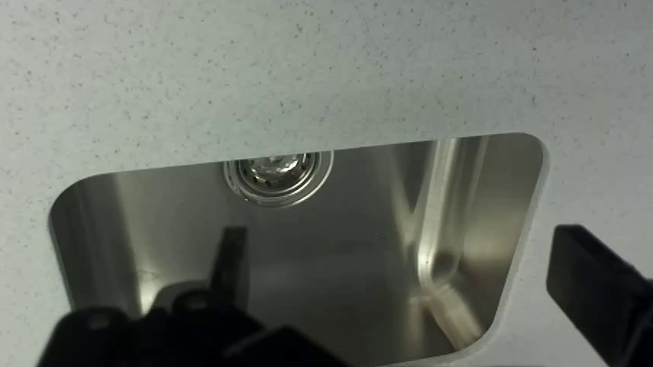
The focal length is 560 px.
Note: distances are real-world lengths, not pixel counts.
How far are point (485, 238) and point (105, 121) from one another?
1.334ft

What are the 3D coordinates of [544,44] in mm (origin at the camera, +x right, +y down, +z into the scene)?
(147, -95, 391)

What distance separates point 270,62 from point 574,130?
0.811 feet

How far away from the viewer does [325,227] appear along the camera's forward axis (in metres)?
0.646

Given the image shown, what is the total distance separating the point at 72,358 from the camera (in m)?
0.095

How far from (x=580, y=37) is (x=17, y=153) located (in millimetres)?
379

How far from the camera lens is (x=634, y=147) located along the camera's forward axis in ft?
1.544

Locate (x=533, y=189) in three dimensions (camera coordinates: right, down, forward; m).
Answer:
(0.172, 0.005, 0.481)

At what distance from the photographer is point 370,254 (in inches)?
26.83

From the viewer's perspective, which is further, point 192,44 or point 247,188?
point 247,188

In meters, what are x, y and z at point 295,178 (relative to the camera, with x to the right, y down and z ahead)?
(-0.034, -0.006, 0.605)

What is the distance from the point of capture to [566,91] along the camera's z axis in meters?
0.420

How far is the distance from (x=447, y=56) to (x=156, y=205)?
0.338 m

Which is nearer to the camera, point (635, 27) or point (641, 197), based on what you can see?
point (635, 27)

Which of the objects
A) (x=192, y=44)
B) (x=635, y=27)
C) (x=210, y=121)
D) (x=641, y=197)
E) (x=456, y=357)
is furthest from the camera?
(x=456, y=357)

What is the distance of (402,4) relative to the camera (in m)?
0.347

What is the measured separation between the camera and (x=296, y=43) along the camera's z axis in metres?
0.343

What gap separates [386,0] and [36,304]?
33.0cm

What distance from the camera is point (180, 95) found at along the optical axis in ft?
1.126

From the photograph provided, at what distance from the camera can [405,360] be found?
0.593m

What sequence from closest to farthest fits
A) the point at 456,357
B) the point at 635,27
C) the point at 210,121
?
1. the point at 210,121
2. the point at 635,27
3. the point at 456,357

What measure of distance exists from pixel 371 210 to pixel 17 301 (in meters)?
0.375

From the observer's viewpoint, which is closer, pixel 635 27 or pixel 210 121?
pixel 210 121
